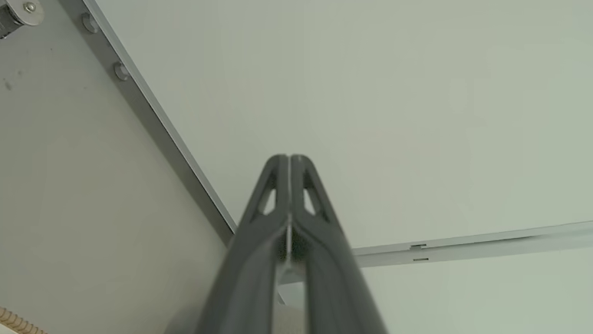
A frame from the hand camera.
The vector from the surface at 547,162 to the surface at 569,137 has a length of 6 centimeters.
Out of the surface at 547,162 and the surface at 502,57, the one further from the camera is the surface at 547,162.
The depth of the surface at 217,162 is 78 centimeters.
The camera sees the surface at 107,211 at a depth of 64 centimeters.
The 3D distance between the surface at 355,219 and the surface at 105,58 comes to 62 centimeters.
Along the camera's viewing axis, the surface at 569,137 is 64 centimeters out.
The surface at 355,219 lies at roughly 85 centimeters from the camera.
